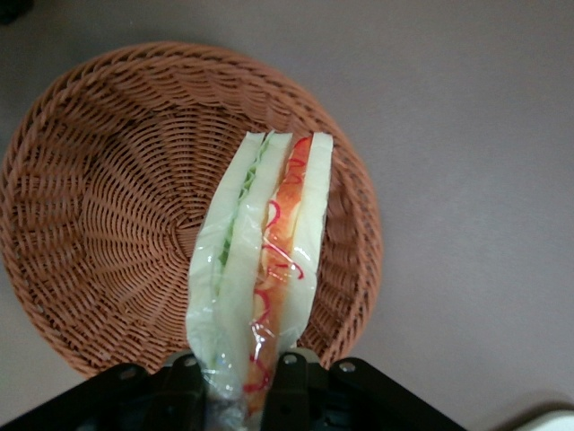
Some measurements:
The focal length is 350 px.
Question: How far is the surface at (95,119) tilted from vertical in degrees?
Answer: 30

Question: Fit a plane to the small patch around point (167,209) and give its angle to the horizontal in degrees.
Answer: 8

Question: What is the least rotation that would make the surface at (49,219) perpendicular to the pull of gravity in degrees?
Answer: 59

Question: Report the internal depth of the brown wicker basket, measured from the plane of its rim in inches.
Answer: 1.7

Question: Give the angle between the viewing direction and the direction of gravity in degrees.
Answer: 14

